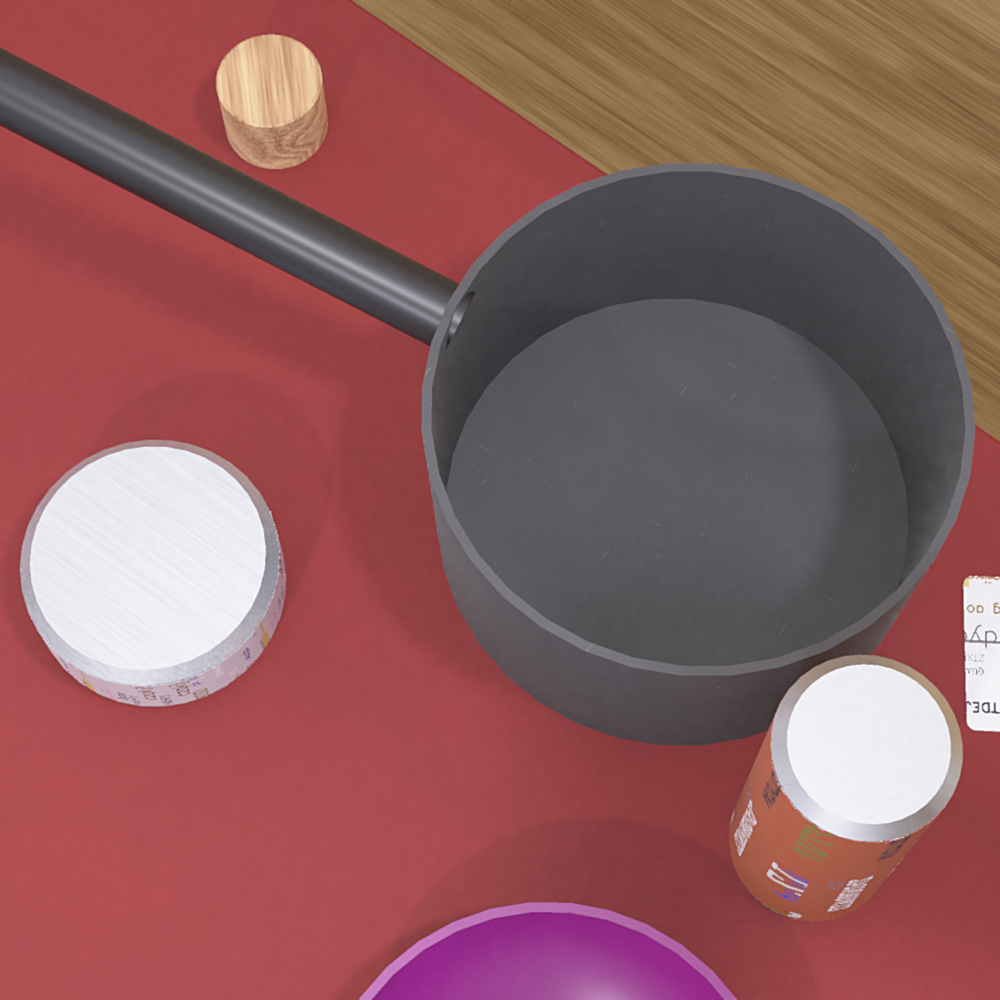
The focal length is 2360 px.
The camera depth at the can near [843, 786] is 0.645 metres.
The distance from the camera to the pot near [633, 416] is 0.822 metres.
Between the surface at [615, 366] and the surface at [731, 157], the one more in the foreground is the surface at [615, 366].
The camera depth at the cylinder near [272, 101] is 0.831 metres.
Of the pair the surface at [931, 145] and the surface at [689, 658], the one farther out is the surface at [931, 145].
Looking through the camera, the surface at [139, 773] is about 0.783 metres away.
The estimated depth of the surface at [970, 554] from the camera is 0.809 metres.
The camera's distance to the surface at [637, 706] comes out to 0.741 metres.
